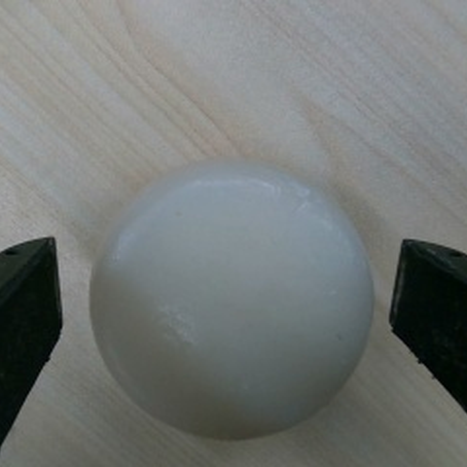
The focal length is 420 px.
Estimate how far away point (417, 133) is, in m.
0.121
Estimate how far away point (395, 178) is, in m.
0.123
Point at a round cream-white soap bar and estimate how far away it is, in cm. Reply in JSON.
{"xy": [232, 296], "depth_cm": 10.2}
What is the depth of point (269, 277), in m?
0.101
